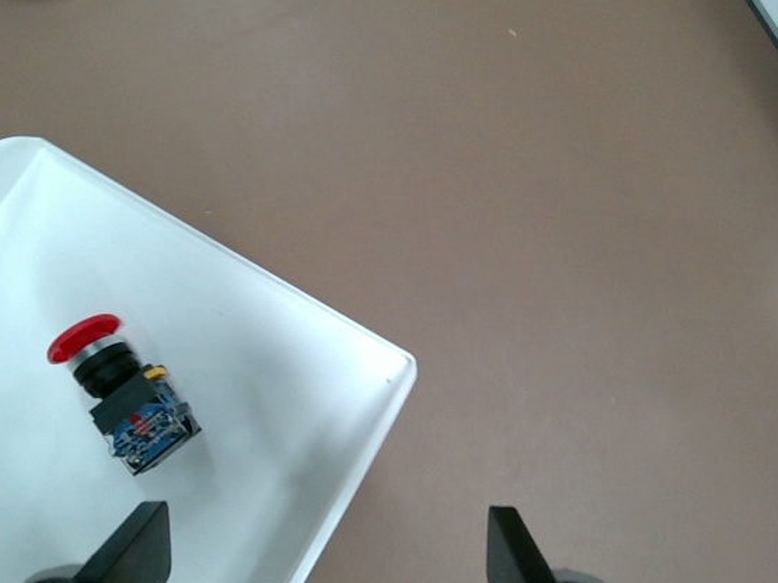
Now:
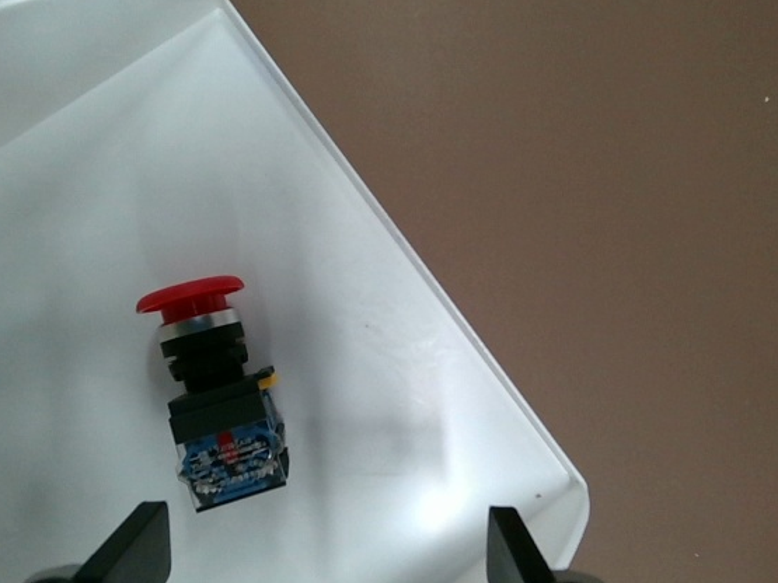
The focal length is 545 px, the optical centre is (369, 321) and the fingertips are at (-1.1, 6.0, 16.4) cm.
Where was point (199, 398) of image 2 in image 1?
[108, 399]
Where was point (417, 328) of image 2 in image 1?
[257, 301]
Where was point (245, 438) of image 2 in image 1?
[148, 413]
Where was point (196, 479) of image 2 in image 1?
[125, 454]
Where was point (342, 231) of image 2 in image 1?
[181, 258]
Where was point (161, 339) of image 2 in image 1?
[72, 372]
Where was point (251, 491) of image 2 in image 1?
[164, 447]
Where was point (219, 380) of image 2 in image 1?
[118, 383]
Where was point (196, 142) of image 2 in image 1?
[61, 240]
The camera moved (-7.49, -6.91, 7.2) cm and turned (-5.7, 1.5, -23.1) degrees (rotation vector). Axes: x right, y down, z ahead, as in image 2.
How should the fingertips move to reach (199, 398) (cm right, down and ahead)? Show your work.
In image 1: (108, 399)
Lens distortion: small
Corrected for the turn = (108, 399) rotated by (5.7, -1.5, 23.1) degrees = (91, 234)
Shift in y = 234 - 398 = -164 px
Pixels from centre = 234 - 321 = -87 px
Depth = (focal length * move down - pixels from centre * move ahead) / shift = (545 * (-6.91) - (-87) * 7.2) / (-164) = (-3765.95 - (-626.4)) / (-164) = -3139.55 / (-164) = 19.1 cm
Right of the camera = (x - centre x) * depth / focal length = (199 - 369) * 19.1 / 545 = -6.0 cm
Down from the camera = (y - centre y) * depth / focal length = (398 - 321) * 19.1 / 545 = 2.7 cm
From the fingertips = (right, down, depth) - fingertips = (-6.0, 2.7, 19.1) - (-1.1, 6.0, 16.4) = (-4.9, -3.3, 2.7) cm
Is that point where the fingertips would close? no
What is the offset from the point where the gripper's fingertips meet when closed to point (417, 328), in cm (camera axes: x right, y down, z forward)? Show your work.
In image 1: (257, 301)
Lens distortion: small
Corrected for the turn = (257, 301) rotated by (5.7, -1.5, 23.1) degrees = (269, 201)
Shift in x = 269 - 417 = -148 px
Pixels from centre = 269 - 369 = -100 px
Depth = (focal length * move right - pixels from centre * move ahead) / shift = (545 * (-7.49) - (-100) * 7.2) / (-148) = (-4082.05 - (-720)) / (-148) = -3362.05 / (-148) = 22.7 cm
Right of the camera = (x - centre x) * depth / focal length = (417 - 369) * 22.7 / 545 = 2.0 cm
Down from the camera = (y - centre y) * depth / focal length = (328 - 321) * 22.7 / 545 = 0.3 cm
From the fingertips = (right, down, depth) - fingertips = (2.0, 0.3, 22.7) - (-1.1, 6.0, 16.4) = (3.1, -5.7, 6.3) cm
Is that point where the fingertips would close? no
